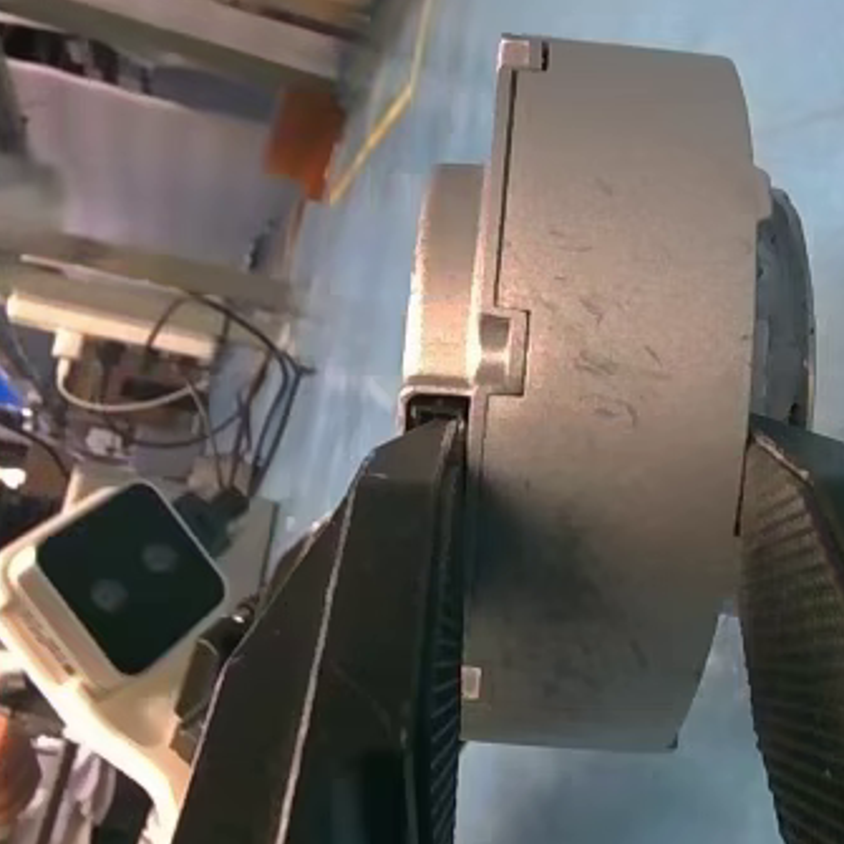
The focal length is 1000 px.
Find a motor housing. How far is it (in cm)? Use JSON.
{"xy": [603, 386], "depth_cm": 8.9}
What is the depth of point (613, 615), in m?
0.092
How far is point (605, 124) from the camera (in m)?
0.101
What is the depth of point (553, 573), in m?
0.091
